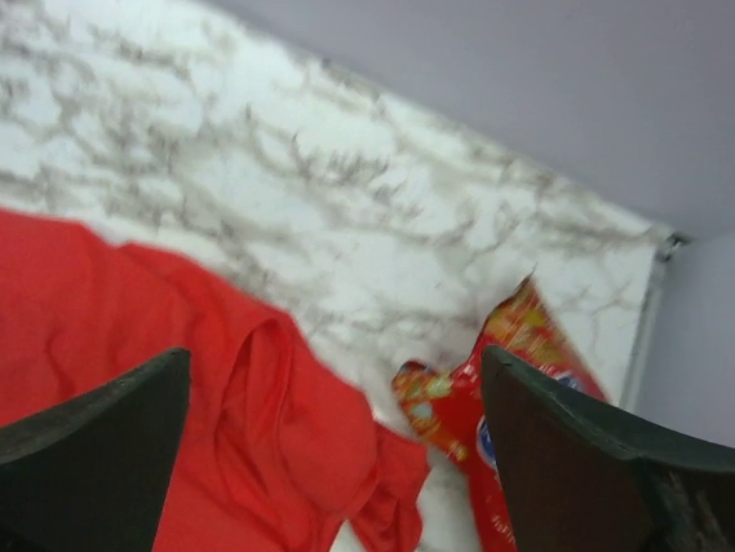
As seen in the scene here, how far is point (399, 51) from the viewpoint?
478mm

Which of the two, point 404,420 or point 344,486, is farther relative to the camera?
point 404,420

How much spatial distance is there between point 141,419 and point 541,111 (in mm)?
472

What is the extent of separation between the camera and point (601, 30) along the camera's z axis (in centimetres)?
38.4

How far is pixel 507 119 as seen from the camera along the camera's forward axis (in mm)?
513

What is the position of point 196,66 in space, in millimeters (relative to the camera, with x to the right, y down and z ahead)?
(-165, -202, 489)

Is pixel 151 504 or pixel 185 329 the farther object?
pixel 185 329

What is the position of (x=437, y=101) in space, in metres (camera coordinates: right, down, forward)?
(0.071, -0.177, 0.523)

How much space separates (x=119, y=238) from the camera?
1.437 ft

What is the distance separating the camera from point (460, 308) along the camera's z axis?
49.9 centimetres

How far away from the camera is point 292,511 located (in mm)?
401

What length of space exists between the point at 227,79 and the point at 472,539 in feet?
1.609

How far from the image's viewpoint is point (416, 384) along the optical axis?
0.405 m

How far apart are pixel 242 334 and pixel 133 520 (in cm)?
30.4

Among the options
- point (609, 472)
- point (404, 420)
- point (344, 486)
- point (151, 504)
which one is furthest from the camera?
point (404, 420)

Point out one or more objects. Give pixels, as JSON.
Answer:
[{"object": "red snack bag", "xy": [525, 353]}]

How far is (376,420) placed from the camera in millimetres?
446

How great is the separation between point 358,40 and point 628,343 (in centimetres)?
41.0
